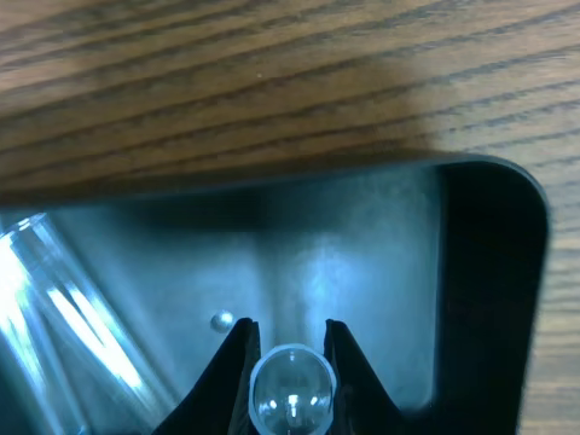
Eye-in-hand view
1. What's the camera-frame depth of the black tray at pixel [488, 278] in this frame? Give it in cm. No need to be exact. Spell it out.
Twelve centimetres.
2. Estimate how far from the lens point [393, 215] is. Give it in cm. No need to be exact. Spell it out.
Thirteen centimetres.
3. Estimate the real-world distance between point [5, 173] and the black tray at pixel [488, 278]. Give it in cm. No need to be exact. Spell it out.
Sixteen centimetres.
